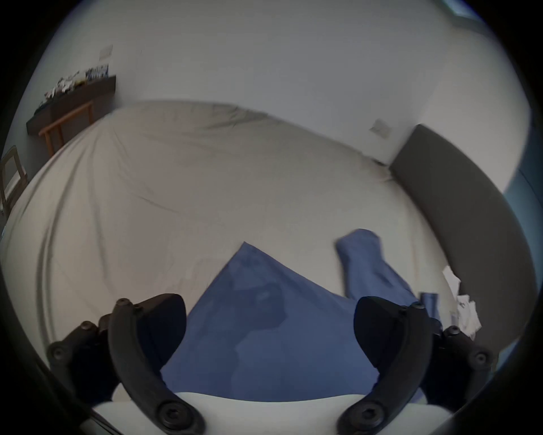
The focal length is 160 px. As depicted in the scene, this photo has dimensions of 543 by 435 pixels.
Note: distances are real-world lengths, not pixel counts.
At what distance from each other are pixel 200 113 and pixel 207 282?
751 millimetres

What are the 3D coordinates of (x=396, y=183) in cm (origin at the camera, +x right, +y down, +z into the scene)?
(86.5, -24.4, 88.0)

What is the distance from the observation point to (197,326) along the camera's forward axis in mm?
158

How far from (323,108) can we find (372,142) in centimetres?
45.5

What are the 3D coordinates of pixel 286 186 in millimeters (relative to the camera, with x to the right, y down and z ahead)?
(38, -80, 403)

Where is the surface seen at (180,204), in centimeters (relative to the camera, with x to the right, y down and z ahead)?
(-17.1, -2.6, 27.0)

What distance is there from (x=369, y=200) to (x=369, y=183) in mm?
177

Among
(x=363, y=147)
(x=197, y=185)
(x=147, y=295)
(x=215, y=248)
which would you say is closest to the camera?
(x=147, y=295)

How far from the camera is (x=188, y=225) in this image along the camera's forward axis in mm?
249

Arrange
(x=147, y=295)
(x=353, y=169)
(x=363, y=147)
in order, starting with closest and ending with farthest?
(x=147, y=295), (x=353, y=169), (x=363, y=147)

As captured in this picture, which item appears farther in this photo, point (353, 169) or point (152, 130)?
point (353, 169)

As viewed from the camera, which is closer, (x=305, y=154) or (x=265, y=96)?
(x=305, y=154)

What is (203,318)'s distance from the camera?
0.17 m

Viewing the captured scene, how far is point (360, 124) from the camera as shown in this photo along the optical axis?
0.86 metres

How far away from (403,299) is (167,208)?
21.60 inches

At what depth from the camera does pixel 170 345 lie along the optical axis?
0.175 feet

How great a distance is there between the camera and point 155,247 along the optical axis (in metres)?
0.20

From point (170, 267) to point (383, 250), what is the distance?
47.7 centimetres

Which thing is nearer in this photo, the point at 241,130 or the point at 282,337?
the point at 282,337

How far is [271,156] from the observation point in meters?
0.49

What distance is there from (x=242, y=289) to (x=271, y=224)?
5.40 inches

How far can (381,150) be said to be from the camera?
3.231ft

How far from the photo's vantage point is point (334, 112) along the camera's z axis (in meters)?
0.83
